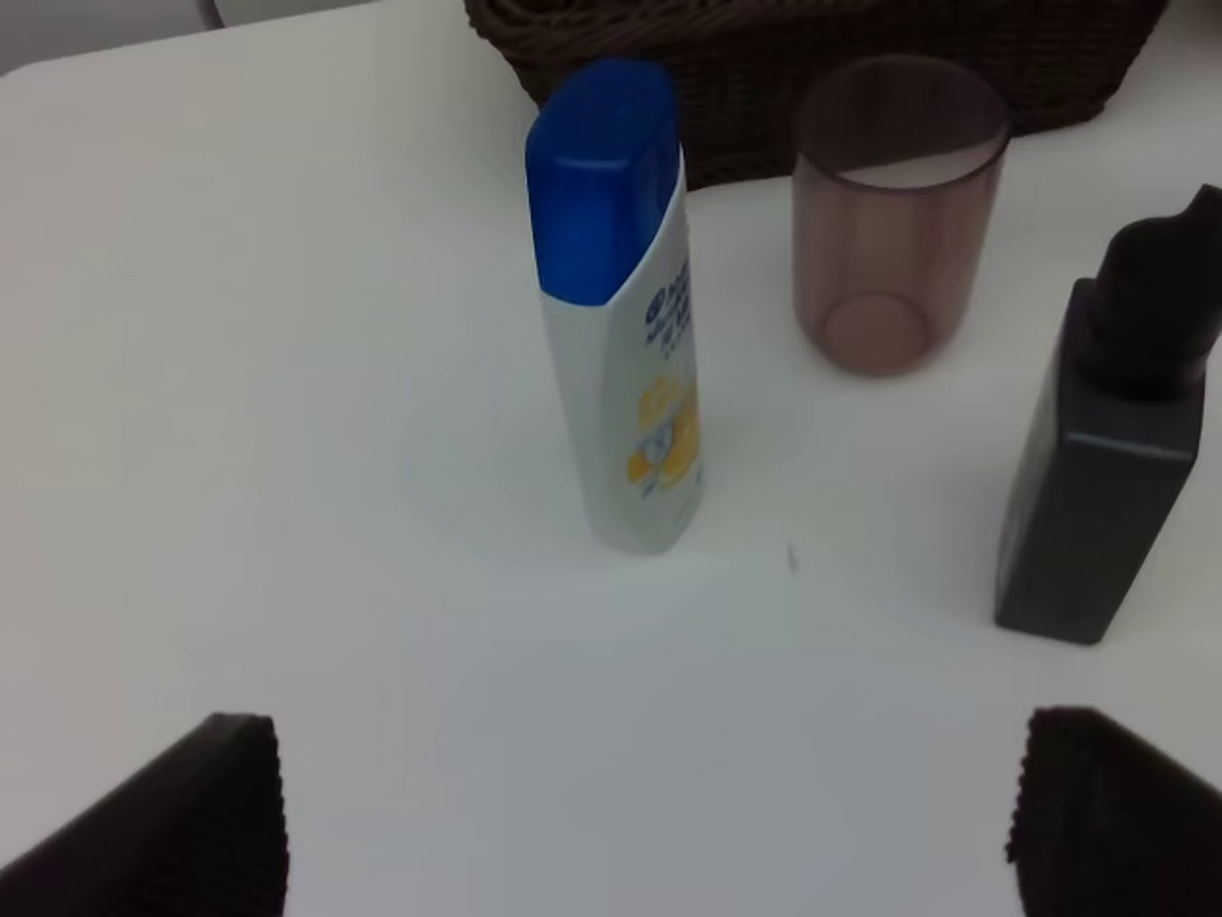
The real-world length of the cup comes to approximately 11.5 cm.
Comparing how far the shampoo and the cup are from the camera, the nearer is the shampoo.
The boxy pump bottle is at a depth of 29.5 cm.
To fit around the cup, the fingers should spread 6.6 cm.
